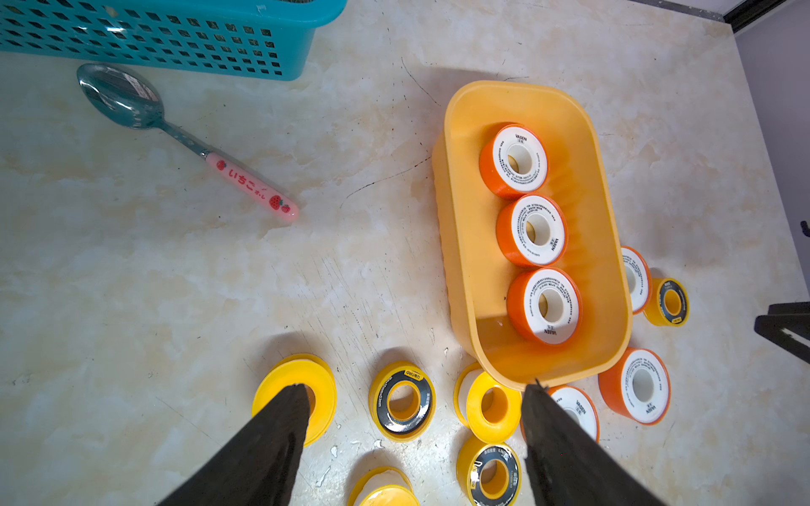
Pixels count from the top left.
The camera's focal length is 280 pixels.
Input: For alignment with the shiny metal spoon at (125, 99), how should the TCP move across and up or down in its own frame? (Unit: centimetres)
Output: Left by 21 centimetres and up by 8 centimetres.
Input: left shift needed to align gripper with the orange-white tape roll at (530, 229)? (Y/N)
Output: N.
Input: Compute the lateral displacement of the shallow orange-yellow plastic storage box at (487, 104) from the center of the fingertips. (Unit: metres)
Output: Right by 0.08 metres.
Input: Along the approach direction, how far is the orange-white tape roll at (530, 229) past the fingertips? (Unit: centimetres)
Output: 22 centimetres.
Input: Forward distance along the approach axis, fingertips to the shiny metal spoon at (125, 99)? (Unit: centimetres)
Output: 17 centimetres.
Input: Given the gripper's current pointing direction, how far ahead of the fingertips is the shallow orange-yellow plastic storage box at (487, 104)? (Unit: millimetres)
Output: 235 millimetres.
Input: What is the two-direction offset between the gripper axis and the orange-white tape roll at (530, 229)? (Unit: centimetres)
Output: Right by 13 centimetres and down by 4 centimetres.
